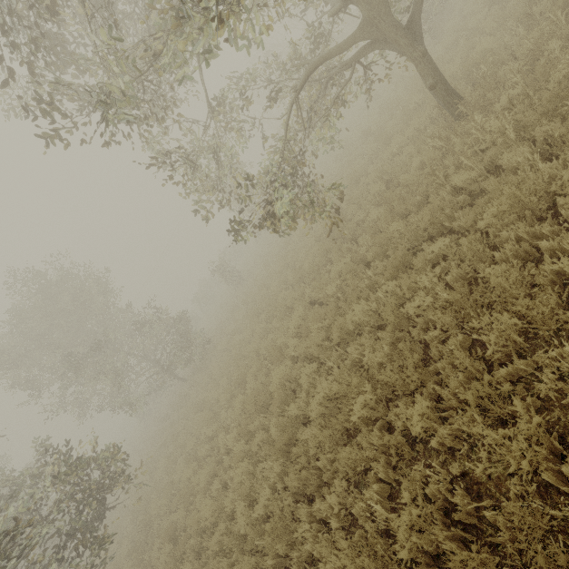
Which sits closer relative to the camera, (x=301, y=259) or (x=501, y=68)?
(x=501, y=68)

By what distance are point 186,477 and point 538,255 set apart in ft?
40.0

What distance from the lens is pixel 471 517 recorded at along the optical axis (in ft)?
10.2

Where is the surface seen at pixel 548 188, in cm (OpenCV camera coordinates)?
(382, -139, 418)

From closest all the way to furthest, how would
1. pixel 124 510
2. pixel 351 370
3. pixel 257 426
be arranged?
pixel 351 370, pixel 257 426, pixel 124 510

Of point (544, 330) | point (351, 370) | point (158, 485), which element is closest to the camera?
point (544, 330)

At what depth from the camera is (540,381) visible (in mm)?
3272

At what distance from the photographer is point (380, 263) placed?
6.83 meters

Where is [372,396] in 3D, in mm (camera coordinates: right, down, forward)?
(1529, 1932, 5004)

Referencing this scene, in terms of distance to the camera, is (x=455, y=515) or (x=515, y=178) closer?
(x=455, y=515)

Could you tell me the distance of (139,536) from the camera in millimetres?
12233

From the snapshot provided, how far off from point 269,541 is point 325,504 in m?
1.37

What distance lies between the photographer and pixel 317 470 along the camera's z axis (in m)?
5.41

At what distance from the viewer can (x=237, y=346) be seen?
14201 mm

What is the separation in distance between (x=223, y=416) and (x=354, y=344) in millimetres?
7093

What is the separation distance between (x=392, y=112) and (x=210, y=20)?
11026 mm

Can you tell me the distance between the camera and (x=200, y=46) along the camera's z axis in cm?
448

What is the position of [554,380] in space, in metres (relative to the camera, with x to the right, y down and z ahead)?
(2.94, 1.04, 3.13)

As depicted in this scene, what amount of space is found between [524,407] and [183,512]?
10047 millimetres

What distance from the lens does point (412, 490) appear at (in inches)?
141

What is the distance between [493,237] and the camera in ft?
15.1

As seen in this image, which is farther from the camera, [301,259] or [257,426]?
[301,259]
